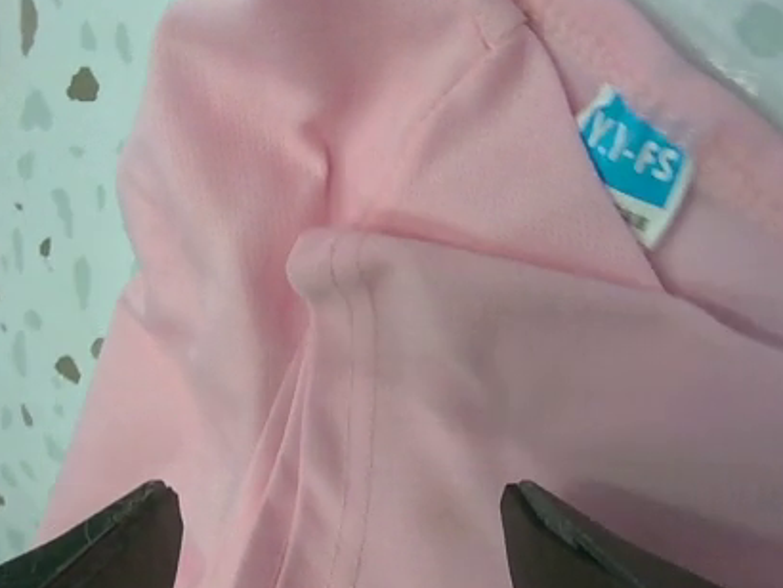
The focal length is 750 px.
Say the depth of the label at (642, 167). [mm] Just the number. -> 128
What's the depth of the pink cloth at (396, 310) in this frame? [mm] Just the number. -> 153
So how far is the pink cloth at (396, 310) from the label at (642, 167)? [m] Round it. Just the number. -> 0.05
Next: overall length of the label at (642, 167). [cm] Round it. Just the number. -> 2
